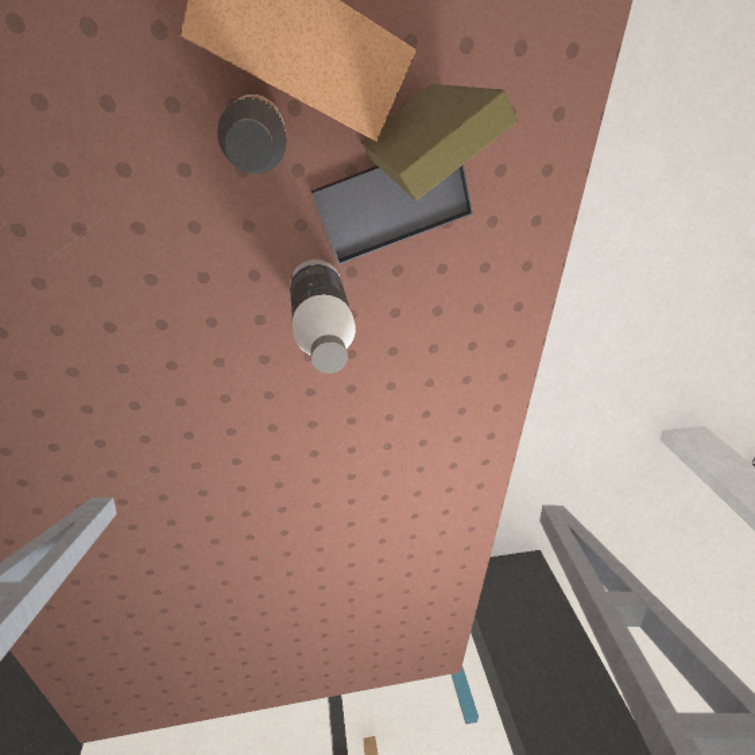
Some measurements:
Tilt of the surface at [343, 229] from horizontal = 0°
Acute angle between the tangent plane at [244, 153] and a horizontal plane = 0°
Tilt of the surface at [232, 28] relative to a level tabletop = 0°
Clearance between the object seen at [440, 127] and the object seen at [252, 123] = 7.2 cm
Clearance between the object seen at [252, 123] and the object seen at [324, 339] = 11.0 cm
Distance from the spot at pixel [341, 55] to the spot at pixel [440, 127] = 9.0 cm
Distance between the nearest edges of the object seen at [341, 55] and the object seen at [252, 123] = 1.2 cm
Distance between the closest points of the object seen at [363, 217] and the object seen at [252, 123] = 4.9 cm
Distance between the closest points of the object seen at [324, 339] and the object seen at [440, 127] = 11.1 cm
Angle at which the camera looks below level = 55°
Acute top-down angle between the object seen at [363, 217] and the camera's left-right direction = 18°
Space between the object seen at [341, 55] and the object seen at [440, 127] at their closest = 0.9 cm
